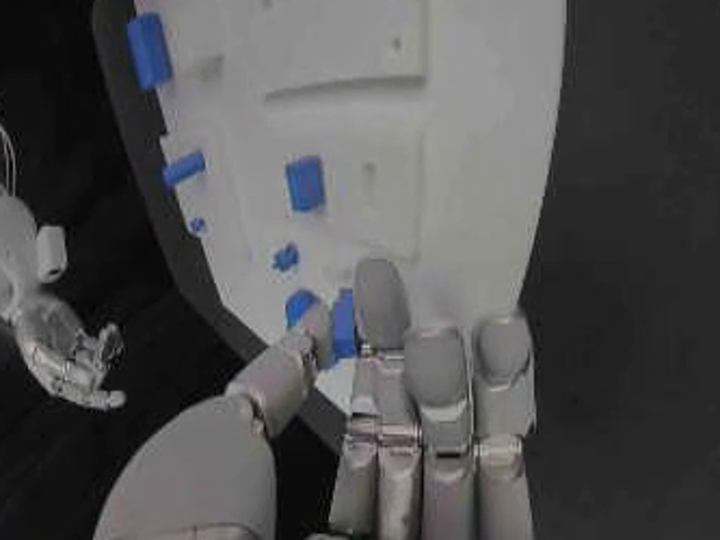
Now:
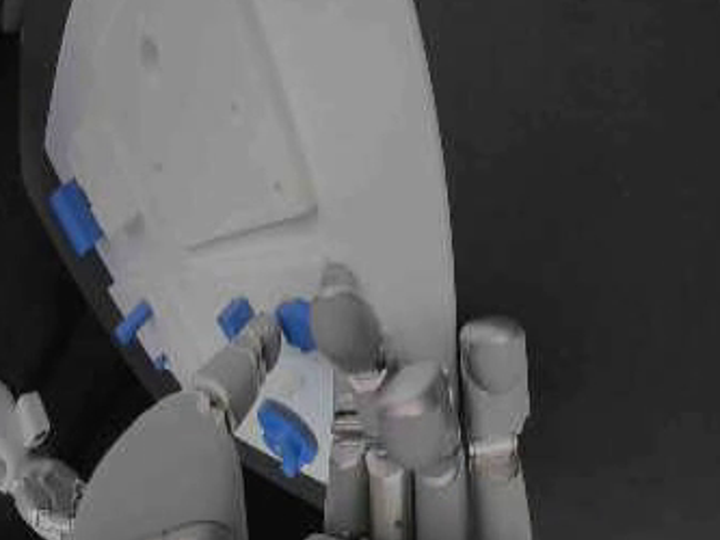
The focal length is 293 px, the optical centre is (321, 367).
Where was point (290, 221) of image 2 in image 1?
[394, 88]
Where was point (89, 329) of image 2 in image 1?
[125, 190]
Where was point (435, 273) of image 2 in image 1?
[527, 185]
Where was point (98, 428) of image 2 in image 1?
[110, 292]
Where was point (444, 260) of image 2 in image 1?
[539, 175]
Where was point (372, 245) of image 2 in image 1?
[473, 136]
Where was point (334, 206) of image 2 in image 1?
[444, 85]
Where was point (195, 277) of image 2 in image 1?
[266, 131]
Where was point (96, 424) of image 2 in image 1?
[109, 287]
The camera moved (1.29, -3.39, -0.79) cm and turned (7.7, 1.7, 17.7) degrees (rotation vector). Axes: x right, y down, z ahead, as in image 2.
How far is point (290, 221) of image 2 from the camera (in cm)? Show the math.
Same point in image 1: (394, 88)
Lens distortion: too large to triangulate
Depth by eye ≈ 12.0 cm
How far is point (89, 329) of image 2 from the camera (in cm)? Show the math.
Same point in image 1: (125, 190)
Lens distortion: too large to triangulate
Depth by eye ≈ 70.2 cm
